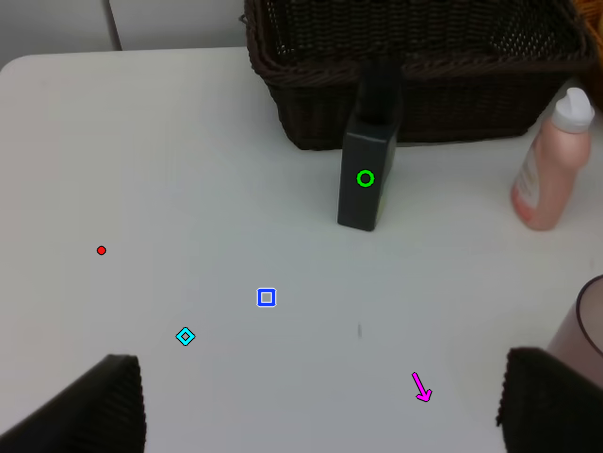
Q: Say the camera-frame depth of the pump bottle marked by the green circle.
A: Estimated at 43.5 centimeters.
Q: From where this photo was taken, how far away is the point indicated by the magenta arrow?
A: The point indicated by the magenta arrow sits about 39.1 centimeters away.
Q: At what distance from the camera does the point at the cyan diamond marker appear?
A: The camera is 41.9 centimeters from the point at the cyan diamond marker.
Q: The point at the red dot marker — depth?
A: Estimated at 46.9 centimeters.
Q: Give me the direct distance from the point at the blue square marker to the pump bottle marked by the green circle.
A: Estimated: 11.8 centimeters.
